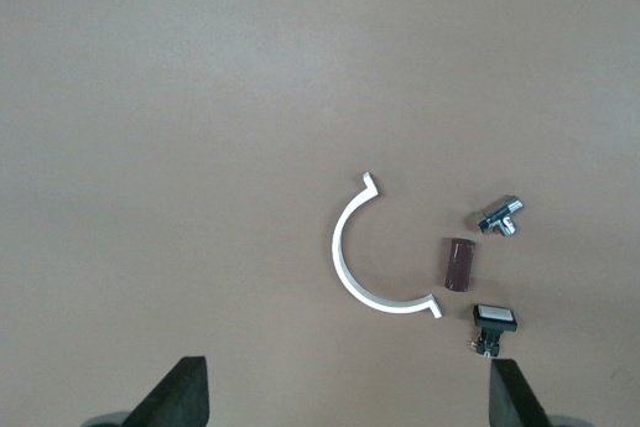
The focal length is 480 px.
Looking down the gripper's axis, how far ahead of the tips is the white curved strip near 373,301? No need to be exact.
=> 0.43 metres
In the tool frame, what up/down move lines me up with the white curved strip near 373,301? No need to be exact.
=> down by 0.10 metres
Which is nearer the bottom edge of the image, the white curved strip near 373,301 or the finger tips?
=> the finger tips
